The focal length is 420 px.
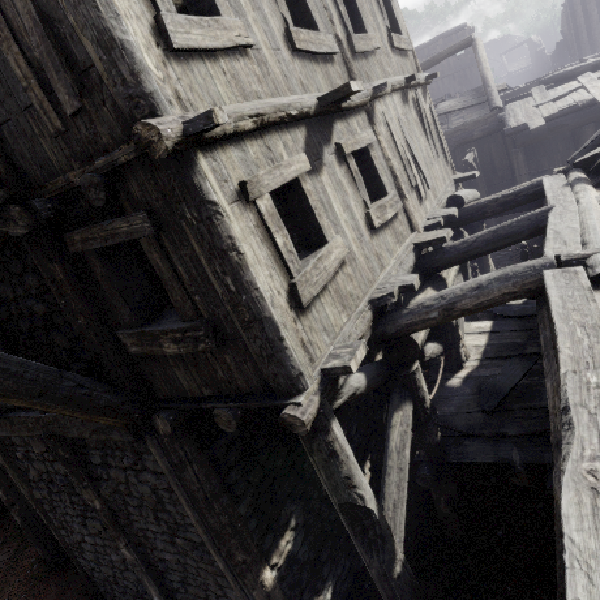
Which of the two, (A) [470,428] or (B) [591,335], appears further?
(A) [470,428]

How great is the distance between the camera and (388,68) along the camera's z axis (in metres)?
8.37

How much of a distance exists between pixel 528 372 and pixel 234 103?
22.3ft

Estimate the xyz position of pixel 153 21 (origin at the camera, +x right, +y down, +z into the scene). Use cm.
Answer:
(-129, -250, 374)

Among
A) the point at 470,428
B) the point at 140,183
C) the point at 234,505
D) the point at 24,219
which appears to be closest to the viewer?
the point at 140,183

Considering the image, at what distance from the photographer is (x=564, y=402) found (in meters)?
2.77

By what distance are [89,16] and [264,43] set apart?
2.26 meters

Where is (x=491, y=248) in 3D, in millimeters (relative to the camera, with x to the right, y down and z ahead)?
(3259, -884, 6730)

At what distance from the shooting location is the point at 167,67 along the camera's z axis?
3.76 m

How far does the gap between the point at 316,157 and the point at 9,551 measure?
13.9 meters

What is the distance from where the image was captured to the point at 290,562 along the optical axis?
22.3ft

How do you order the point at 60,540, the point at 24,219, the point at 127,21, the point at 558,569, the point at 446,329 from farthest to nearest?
1. the point at 60,540
2. the point at 446,329
3. the point at 24,219
4. the point at 127,21
5. the point at 558,569

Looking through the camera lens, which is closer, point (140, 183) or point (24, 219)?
point (140, 183)

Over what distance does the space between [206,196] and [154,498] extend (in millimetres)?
4644

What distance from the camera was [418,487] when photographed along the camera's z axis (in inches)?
351

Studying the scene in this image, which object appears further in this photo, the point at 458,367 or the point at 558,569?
the point at 458,367

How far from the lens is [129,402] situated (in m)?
5.37

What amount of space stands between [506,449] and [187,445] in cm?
466

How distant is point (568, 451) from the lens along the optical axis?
8.03ft

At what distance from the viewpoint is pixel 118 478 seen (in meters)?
6.63

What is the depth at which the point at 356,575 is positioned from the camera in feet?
26.3

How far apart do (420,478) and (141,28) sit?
22.5ft

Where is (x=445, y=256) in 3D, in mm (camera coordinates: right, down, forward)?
(2616, -792, 7166)
